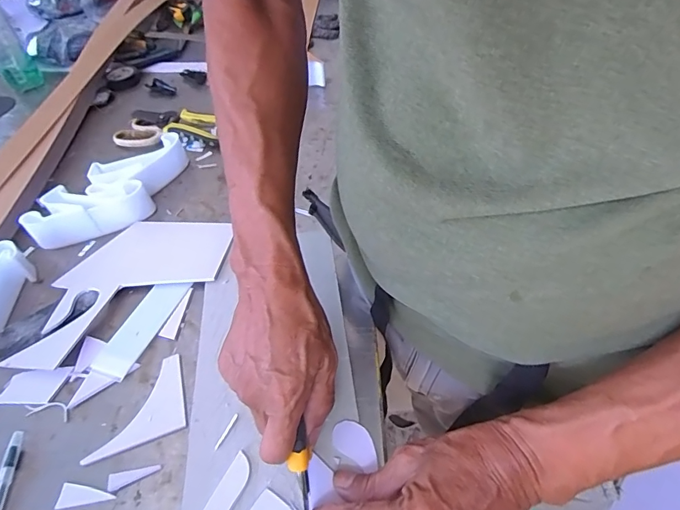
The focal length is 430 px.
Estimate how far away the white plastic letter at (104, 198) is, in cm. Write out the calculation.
Opposite edges: (27, 232), (188, 158)
Actual size ~ 22.5 cm
Apparent size = sqrt((188 - 27)**2 + (232 - 158)**2) = 177 px
Distance = focal length * actual size / apparent size = 430 * 22.5 / 177 = 54.7 cm
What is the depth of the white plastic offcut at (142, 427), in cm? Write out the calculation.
Opposite edges: (178, 354), (87, 465)
Actual size ~ 12.3 cm
Apparent size = sqrt((178 - 87)**2 + (465 - 354)**2) = 144 px
Distance = focal length * actual size / apparent size = 430 * 12.3 / 144 = 36.7 cm
